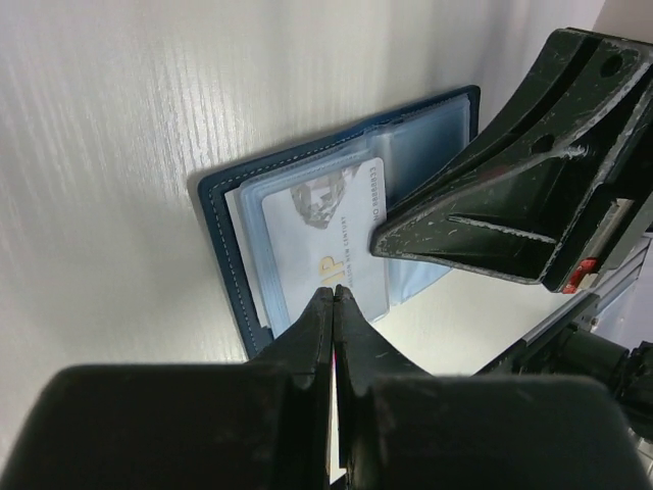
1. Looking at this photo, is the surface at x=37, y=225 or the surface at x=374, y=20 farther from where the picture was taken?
surface at x=374, y=20
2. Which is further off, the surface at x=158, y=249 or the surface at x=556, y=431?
surface at x=158, y=249
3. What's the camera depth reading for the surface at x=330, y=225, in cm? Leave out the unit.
16.3
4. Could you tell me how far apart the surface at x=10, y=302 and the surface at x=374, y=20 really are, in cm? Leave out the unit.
15.8
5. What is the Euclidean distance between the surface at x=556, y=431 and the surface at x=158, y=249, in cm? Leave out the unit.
12.8
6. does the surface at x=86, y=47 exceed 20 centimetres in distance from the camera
no
